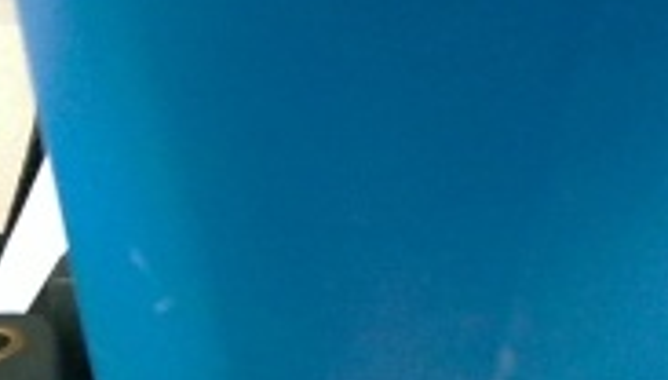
Query: Which is more close to camera, the point at (16, 140) or the point at (290, 180)?
Result: the point at (290, 180)
Query: Estimate depth: the point at (516, 5).
Result: 3.9 centimetres
Query: At what distance from the camera does the point at (359, 67) appear?
Result: 4.2 centimetres
Query: For the log: distance between the point at (16, 140) and the point at (290, 180)?
Result: 140.9 centimetres
